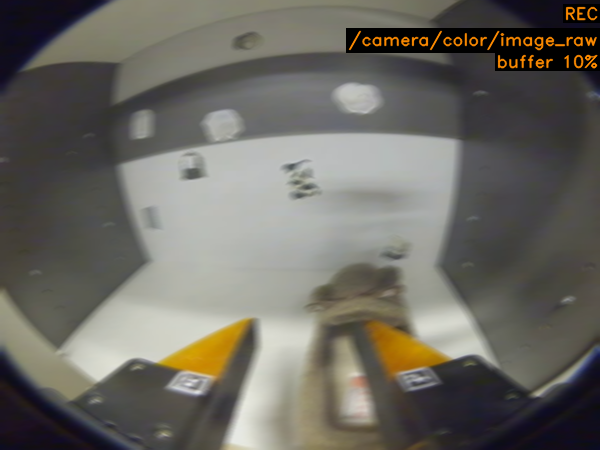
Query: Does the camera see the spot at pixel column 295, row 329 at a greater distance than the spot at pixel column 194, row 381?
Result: yes
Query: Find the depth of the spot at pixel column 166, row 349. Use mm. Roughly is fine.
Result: 182 mm
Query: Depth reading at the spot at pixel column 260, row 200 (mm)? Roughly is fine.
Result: 282 mm
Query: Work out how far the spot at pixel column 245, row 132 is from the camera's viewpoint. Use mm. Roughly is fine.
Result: 246 mm
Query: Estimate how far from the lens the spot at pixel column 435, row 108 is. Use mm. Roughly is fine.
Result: 204 mm
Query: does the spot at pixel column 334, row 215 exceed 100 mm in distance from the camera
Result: yes
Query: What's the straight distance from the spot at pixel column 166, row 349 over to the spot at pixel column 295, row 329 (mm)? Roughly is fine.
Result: 148 mm
